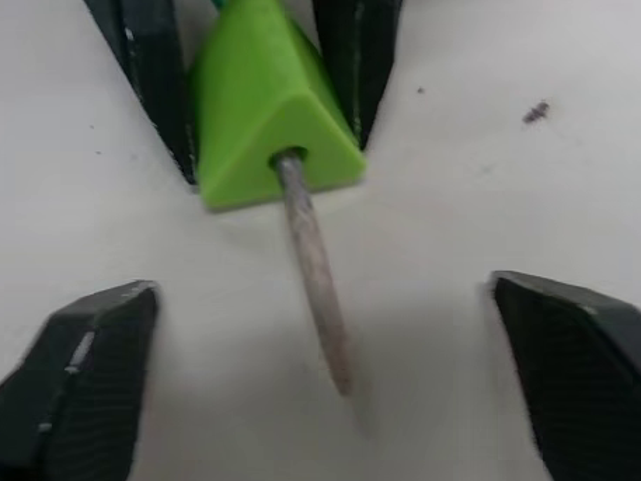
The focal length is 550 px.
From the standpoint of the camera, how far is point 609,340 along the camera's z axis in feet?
0.24

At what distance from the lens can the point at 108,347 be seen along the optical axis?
7.7cm

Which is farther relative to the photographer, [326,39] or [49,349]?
[326,39]

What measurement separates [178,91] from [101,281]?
0.124ft

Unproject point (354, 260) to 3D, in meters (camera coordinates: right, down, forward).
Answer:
(0.006, 0.004, 0.108)

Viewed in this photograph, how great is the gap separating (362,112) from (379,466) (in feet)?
0.21

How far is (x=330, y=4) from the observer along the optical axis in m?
0.10

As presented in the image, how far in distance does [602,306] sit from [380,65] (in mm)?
54

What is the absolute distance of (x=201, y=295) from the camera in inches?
4.03

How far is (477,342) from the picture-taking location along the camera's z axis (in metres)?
0.11

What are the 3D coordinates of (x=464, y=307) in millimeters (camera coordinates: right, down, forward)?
(28, 13, 109)

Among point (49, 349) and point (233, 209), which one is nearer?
point (49, 349)

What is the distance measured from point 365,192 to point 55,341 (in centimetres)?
6.7

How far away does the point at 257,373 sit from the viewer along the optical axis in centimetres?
9.9

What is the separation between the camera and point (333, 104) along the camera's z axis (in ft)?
0.33

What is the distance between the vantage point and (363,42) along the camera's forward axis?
98 mm

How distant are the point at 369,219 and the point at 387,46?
0.107 feet

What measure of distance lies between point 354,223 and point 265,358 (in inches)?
1.26

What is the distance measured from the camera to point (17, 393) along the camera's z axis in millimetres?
61

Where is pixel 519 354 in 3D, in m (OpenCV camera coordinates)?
(0.035, 0.020, 0.098)
